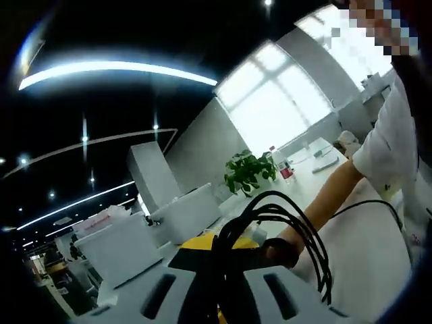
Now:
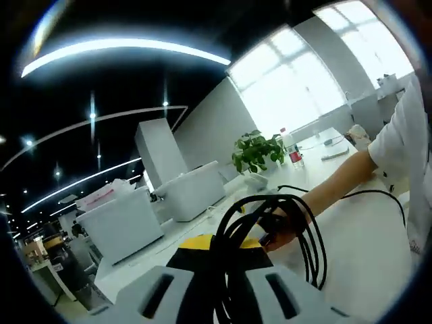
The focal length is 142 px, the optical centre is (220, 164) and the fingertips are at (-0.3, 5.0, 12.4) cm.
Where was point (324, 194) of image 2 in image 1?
[318, 207]
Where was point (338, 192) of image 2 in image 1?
[331, 205]
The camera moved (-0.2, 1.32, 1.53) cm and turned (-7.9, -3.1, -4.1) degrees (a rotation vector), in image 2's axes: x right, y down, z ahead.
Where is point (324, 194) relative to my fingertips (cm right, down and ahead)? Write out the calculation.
Match in image 1: (318, 207)
Lens distortion: too large to triangulate
Depth by eye ≈ 20.0 cm
Right of the camera ≈ 18.4 cm
Down from the camera ≈ 5.3 cm
From the fingertips = (right, down, depth) − fingertips = (18.4, 5.3, 20.0) − (-0.3, 5.0, 12.4) = (18.7, 0.3, 7.6) cm
Between the fingers? no
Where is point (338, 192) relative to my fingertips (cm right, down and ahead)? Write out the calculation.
Match in image 1: (331, 205)
Lens distortion: too large to triangulate
Depth by eye ≈ 18.8 cm
Right of the camera ≈ 21.3 cm
Down from the camera ≈ 5.1 cm
From the fingertips = (right, down, depth) − fingertips = (21.3, 5.1, 18.8) − (-0.3, 5.0, 12.4) = (21.6, 0.1, 6.4) cm
Between the fingers? no
